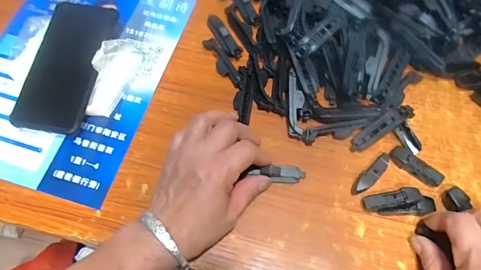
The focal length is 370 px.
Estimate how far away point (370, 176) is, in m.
0.362
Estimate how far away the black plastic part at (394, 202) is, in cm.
35.4
